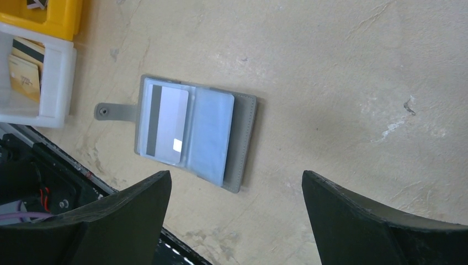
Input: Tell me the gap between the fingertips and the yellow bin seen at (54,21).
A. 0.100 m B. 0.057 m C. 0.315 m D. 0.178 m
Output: C
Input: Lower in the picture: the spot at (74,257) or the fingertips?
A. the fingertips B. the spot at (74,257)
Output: B
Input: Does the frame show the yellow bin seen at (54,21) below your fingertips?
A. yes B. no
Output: B
